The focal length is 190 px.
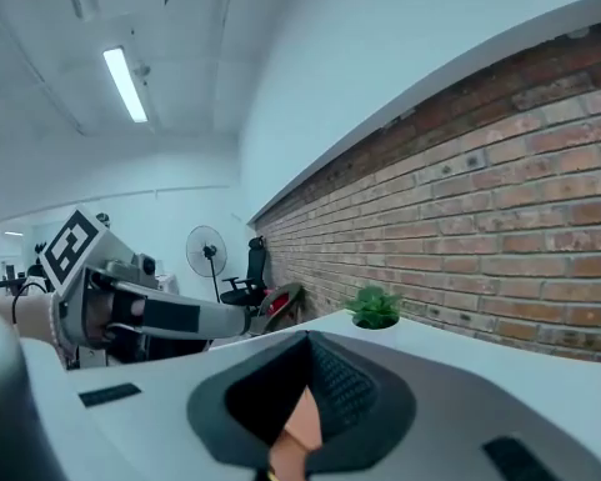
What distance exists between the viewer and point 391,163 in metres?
0.67

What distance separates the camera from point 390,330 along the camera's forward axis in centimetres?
34.4

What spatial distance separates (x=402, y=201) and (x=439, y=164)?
0.19 meters

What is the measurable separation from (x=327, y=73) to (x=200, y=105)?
268.8 centimetres

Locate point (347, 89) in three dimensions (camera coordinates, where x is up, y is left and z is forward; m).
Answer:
(0.604, -0.185, 0.620)

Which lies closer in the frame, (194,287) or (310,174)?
(310,174)

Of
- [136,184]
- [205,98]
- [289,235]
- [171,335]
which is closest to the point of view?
[171,335]

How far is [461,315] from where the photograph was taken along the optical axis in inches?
18.42

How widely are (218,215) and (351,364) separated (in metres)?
3.33

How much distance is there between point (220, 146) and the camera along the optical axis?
10.121 ft

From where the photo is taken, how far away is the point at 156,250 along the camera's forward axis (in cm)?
265.5

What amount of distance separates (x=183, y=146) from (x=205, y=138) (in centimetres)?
43.0

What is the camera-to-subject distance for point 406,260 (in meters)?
0.66

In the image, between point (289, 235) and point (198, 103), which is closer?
point (289, 235)

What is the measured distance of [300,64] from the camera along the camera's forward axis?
2.988 feet

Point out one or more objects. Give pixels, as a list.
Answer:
- box (298, 426)

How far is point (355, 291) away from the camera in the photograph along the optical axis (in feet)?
3.16

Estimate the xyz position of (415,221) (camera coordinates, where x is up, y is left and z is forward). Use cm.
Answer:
(6.6, -40.9, 60.8)
